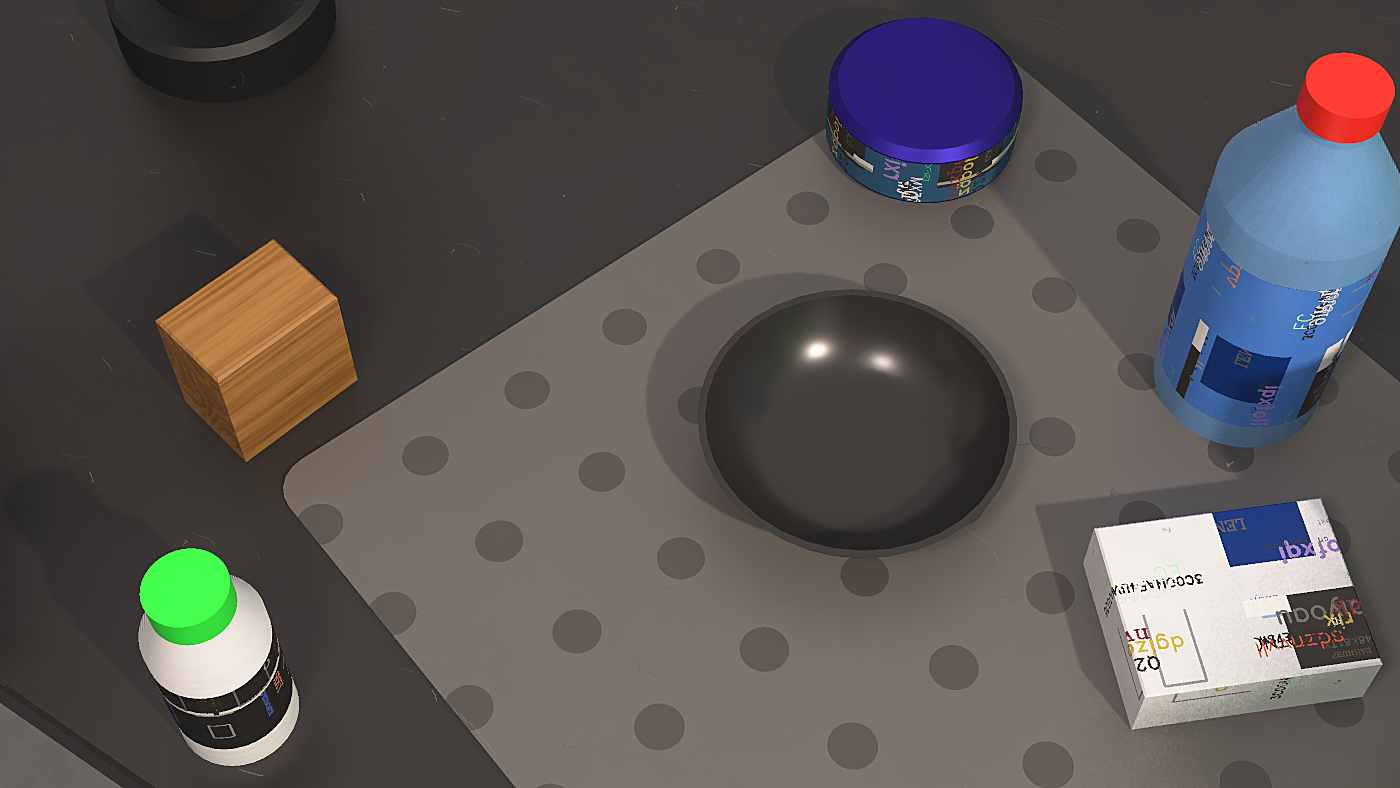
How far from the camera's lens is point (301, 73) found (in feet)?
3.066

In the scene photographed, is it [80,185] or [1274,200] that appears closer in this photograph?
[1274,200]

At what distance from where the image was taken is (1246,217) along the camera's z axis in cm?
72.8

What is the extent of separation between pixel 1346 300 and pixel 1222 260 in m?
0.047

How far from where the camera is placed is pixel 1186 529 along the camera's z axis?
77.0 cm

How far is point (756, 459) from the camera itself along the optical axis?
0.813 m

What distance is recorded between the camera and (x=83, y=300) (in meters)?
0.868

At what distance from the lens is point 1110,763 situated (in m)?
0.748

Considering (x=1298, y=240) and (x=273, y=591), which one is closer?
(x=1298, y=240)

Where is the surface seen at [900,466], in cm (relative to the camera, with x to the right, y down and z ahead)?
(8.0, 2.9, 81.5)

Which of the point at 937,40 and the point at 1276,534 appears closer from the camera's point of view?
the point at 1276,534

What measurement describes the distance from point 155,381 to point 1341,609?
47.9 centimetres

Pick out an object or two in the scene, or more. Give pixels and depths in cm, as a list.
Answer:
- bowl [857,423]: 82.6 cm

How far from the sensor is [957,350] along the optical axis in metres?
0.822

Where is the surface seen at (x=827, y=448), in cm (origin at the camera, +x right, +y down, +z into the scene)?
(5.1, 2.2, 81.9)

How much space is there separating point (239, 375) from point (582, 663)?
172 mm

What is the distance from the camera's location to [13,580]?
0.793m

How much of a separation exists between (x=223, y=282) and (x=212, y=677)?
177mm
